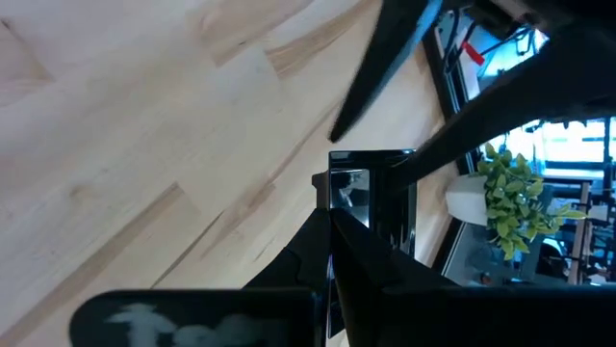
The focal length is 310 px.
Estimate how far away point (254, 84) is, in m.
0.263
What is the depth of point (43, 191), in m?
0.169
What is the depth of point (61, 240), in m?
0.175
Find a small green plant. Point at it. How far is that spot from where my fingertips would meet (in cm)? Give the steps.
Where the fingertips would meet: at (337, 224), depth ≈ 10.9 cm
Small green plant: at (521, 218), depth ≈ 46.7 cm
Ahead = object depth - fingertip depth = 46.7 - 10.9 = 35.8 cm
Right of the fingertips ≈ 31.2 cm
Down from the fingertips ≈ 5.3 cm
Distance = sqrt(ahead^2 + right^2 + down^2) = sqrt(35.8^2 + 31.2^2 + 5.3^2) = 47.8 cm
